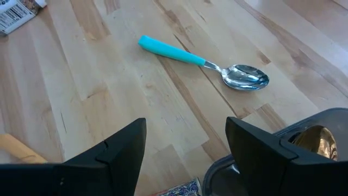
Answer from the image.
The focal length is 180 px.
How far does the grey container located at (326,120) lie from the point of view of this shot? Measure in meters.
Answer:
Close to 0.138 m.
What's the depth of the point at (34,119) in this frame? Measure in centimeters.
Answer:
Approximately 26.5 cm.
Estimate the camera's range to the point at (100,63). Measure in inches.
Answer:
Around 11.3 in.
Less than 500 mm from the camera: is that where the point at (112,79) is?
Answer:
Yes.
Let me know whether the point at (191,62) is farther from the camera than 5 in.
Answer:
Yes.
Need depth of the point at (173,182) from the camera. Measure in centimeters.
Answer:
About 20.6 cm from the camera.
